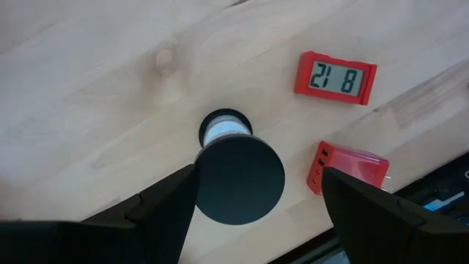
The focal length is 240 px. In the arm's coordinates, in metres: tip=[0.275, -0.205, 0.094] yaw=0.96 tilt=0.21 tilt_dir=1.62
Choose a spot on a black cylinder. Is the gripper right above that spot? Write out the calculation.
Black cylinder: at (240, 180)
Going straight down, the gripper lands at: (258, 174)
Error right in the picture ≈ -0.008 m
Error up in the picture ≈ -0.002 m
Picture right, in the arm's axes = (cos(yaw), sin(yaw)) = (cos(0.96), sin(0.96)) = (0.574, 0.819)
Picture up, in the arm's axes = (-sin(yaw), cos(yaw)) = (-0.819, 0.574)
Move = error right · picture right + error up · picture up = -0.008 · (0.574, 0.819) + (-0.002) · (-0.819, 0.574) = (-0.003, -0.008) m
Goal = tip + move = (0.275, -0.205) + (-0.003, -0.008) = (0.272, -0.213) m
Length of the move = √((-0.003)² + (-0.008)²) = 0.009 m
Lined up (within 0.02 m)? 0.009 < 0.02, so yes
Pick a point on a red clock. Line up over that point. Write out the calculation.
Red clock: at (336, 78)
Going straight down, the gripper lands at: (258, 174)
Error right in the picture ≈ 0.087 m
Error up in the picture ≈ 0.044 m
Picture right, in the arm's axes = (cos(yaw), sin(yaw)) = (cos(0.96), sin(0.96)) = (0.574, 0.819)
Picture up, in the arm's axes = (-sin(yaw), cos(yaw)) = (-0.819, 0.574)
Move = error right · picture right + error up · picture up = 0.087 · (0.574, 0.819) + 0.044 · (-0.819, 0.574) = (0.014, 0.097) m
Goal = tip + move = (0.275, -0.205) + (0.014, 0.097) = (0.289, -0.108) m
Length of the move = √(0.014² + 0.097²) = 0.098 m
Already lined up (within 0.02 m)? 0.098 ≥ 0.02, so no
